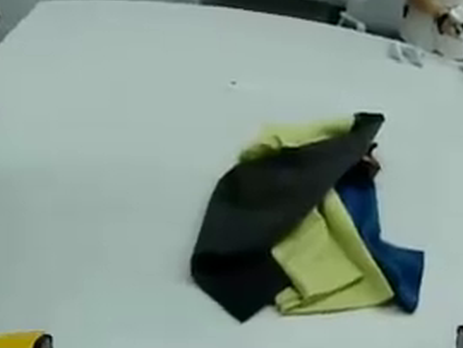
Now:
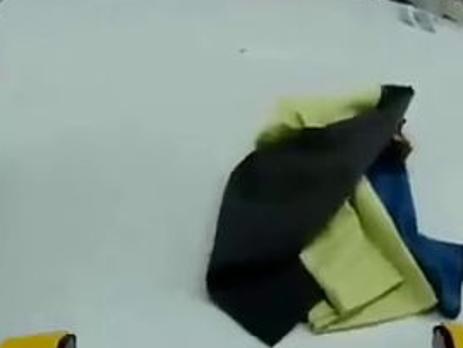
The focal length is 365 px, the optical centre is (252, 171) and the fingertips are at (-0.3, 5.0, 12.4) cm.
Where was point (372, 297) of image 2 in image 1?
[334, 288]
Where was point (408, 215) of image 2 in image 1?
[373, 223]
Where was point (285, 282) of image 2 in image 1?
[258, 273]
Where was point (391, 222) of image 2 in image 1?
[355, 228]
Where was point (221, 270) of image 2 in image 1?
[203, 259]
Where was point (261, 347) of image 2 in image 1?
[233, 323]
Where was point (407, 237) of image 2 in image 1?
[369, 241]
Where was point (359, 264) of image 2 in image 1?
[323, 261]
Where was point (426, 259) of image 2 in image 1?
[385, 261]
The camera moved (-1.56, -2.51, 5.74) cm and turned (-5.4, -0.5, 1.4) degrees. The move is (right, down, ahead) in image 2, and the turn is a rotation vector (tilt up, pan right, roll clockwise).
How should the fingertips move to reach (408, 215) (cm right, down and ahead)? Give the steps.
Same point in image 1: (373, 223)
Lens distortion: too large to triangulate
Depth ~ 34.1 cm
Right of the camera ~ 15.7 cm
Down from the camera ~ 4.3 cm
From the fingertips = (right, down, depth) - fingertips = (15.7, 4.3, 34.1) - (-0.3, 5.0, 12.4) = (16.0, -0.7, 21.7) cm
If I closed now, would that point be between the fingertips? no
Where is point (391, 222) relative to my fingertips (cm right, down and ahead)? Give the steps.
Same point in image 1: (355, 228)
Lens distortion: too large to triangulate
Depth ~ 31.6 cm
Right of the camera ~ 12.8 cm
Down from the camera ~ 4.6 cm
From the fingertips = (right, down, depth) - fingertips = (12.8, 4.6, 31.6) - (-0.3, 5.0, 12.4) = (13.1, -0.4, 19.2) cm
If I closed now, would that point be between the fingertips? no
